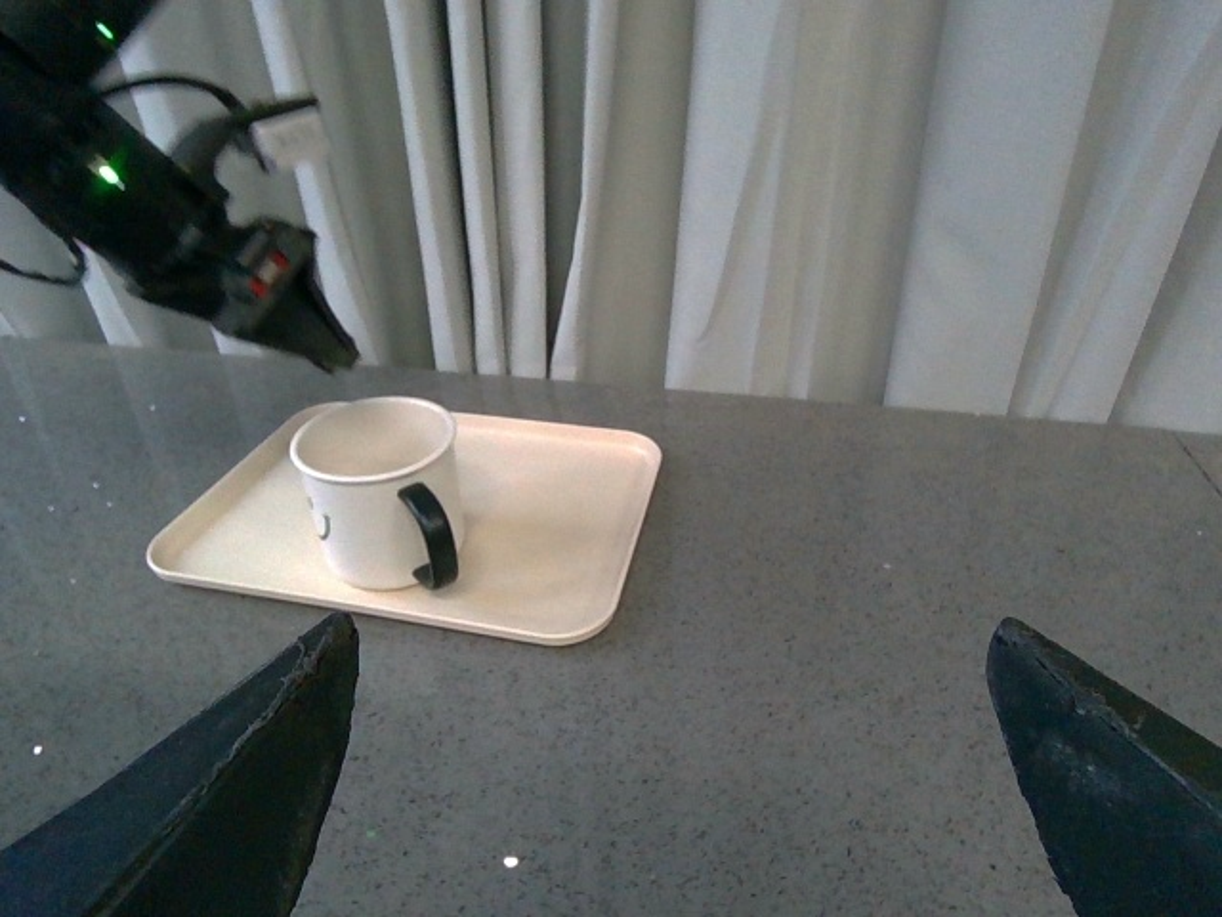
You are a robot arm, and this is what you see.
Work out how far the mug @ (409, 543) is from the camera's viewpoint.
~17.6 inches
Can I get the width of the mug @ (409, 543)?
~3.2 inches
